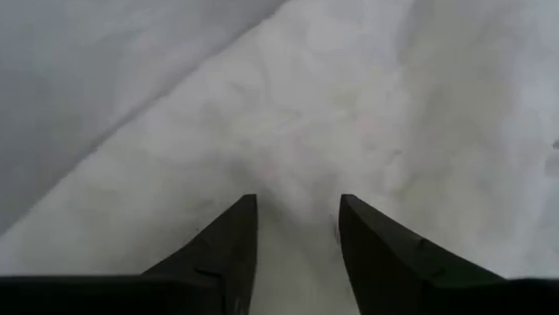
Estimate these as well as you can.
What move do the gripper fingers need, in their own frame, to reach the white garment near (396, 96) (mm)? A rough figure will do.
45 millimeters right; 29 millimeters up; 46 millimeters forward

